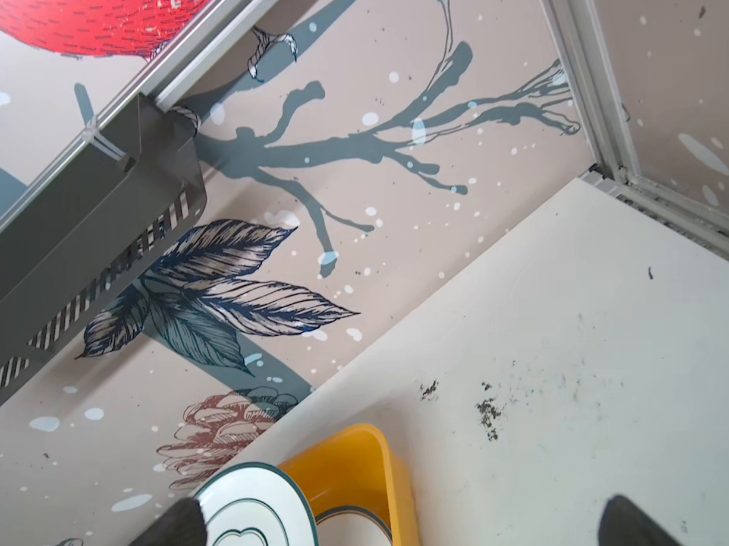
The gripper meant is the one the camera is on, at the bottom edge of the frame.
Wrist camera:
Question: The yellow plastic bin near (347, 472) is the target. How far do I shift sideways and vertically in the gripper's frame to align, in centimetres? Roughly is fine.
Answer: left 7 cm, down 32 cm

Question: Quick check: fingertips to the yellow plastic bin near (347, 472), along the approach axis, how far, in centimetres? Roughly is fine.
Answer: about 28 cm

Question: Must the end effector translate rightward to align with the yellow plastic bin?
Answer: nope

